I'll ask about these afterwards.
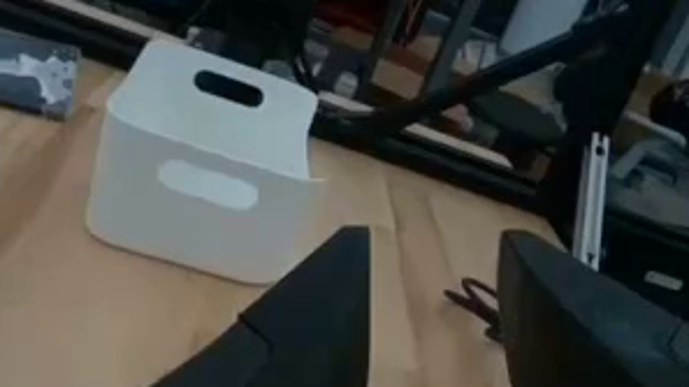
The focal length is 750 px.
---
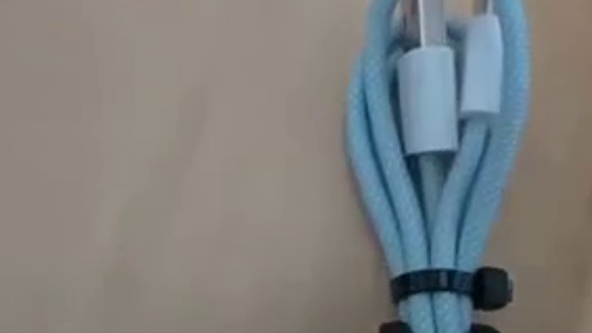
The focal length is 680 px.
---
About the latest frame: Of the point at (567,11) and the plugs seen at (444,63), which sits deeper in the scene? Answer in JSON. {"result": "point at (567,11)"}
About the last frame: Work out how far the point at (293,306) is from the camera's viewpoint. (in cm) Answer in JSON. {"result_cm": 10.8}
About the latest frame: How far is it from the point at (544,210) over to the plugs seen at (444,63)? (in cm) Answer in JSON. {"result_cm": 3.5}
